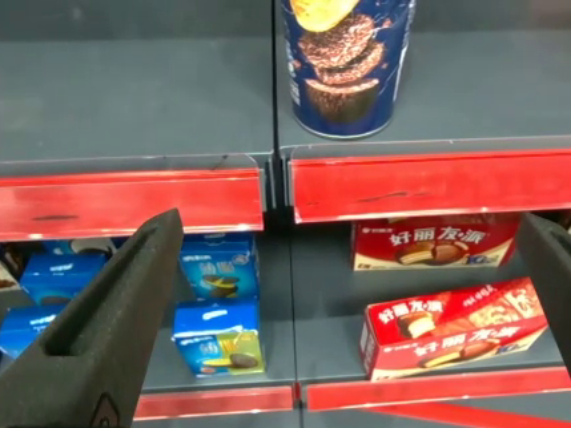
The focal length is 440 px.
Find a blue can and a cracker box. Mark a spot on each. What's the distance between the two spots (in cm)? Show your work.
Blue can: at (345, 33), depth ≈ 21.4 cm
Cracker box: at (434, 331), depth ≈ 50.5 cm
Difference across the image ≈ 24.1 cm
Depth difference = 50.5 − 21.4 = 29.1 cm
Total distance = √(difference across the image² + depth difference²) = √(24.1² + 29.1²) = 37.8 cm
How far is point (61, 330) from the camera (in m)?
0.079
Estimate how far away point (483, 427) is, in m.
0.736
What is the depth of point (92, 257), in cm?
56.7
